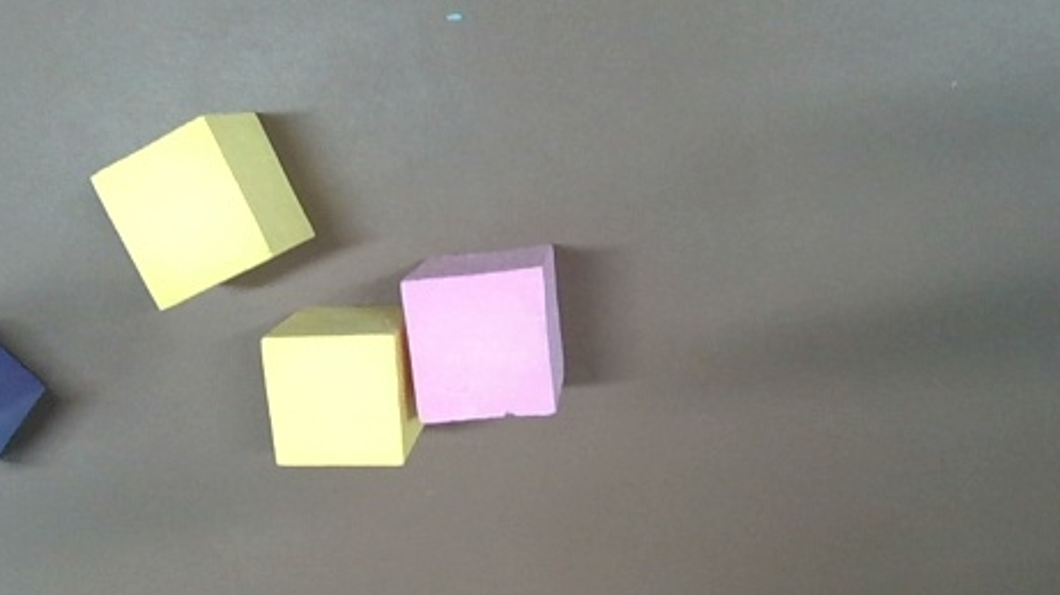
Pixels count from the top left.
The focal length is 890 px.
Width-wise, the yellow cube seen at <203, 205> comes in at 77 mm.
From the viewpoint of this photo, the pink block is 374 mm away.
